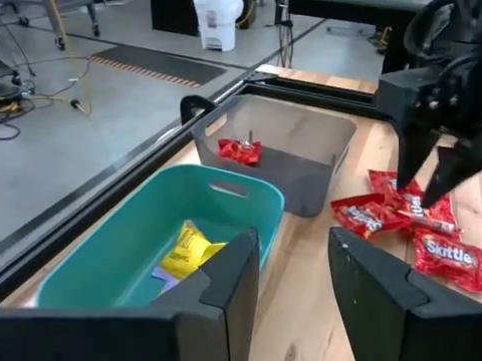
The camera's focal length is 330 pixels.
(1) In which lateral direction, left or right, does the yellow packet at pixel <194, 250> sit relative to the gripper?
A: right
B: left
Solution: B
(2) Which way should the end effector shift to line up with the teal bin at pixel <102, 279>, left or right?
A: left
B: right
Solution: A
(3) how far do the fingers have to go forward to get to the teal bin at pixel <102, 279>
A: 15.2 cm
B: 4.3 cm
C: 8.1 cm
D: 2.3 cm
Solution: A
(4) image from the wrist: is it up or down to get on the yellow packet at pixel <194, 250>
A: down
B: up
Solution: A
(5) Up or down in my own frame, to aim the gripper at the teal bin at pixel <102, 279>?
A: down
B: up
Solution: A
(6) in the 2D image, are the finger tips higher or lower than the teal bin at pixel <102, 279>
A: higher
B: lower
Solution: A
